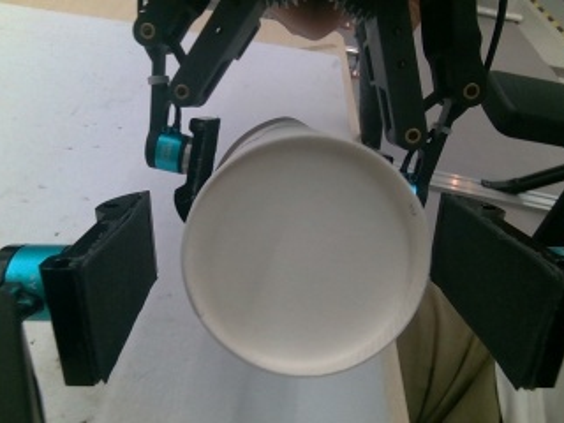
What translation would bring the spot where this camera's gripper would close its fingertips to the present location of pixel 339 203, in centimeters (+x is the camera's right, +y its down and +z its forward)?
(0.9, -0.9, -3.4)

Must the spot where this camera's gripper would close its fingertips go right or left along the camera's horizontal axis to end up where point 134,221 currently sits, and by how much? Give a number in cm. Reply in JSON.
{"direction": "left", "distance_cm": 3.8}

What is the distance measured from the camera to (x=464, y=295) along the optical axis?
9.1cm

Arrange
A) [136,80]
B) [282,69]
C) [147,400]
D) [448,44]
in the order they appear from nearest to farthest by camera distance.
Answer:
[448,44] < [147,400] < [136,80] < [282,69]

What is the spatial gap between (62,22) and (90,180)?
259 mm

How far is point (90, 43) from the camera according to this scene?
38.4cm

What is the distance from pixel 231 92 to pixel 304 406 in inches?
10.95

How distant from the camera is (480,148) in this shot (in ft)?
4.360

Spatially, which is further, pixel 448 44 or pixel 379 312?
pixel 448 44

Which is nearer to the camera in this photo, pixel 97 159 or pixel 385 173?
pixel 385 173

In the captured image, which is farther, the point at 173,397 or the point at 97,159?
the point at 97,159

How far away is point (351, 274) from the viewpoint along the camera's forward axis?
8.3 cm

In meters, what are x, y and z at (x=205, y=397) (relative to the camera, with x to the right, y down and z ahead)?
(-0.038, 0.091, 0.184)

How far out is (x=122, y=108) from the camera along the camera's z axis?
1.052 ft

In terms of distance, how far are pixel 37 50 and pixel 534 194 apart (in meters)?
1.306

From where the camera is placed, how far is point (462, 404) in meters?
0.300

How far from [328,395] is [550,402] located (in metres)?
0.170

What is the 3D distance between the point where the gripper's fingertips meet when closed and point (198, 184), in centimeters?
5.1

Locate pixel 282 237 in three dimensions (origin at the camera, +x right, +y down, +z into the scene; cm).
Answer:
(0.0, 0.5, 8.1)

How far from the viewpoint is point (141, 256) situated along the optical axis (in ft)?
0.307

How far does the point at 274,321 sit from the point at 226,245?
0.019m

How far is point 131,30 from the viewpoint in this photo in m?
0.414

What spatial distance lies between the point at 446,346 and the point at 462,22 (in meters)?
0.257

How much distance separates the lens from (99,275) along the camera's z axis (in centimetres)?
7.2

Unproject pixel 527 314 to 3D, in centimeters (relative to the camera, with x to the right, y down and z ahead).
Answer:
(4.5, 1.9, 7.3)

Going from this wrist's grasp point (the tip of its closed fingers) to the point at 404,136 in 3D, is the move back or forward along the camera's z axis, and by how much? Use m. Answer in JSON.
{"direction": "forward", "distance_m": 0.019}

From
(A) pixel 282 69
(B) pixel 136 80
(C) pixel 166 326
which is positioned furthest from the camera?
(A) pixel 282 69
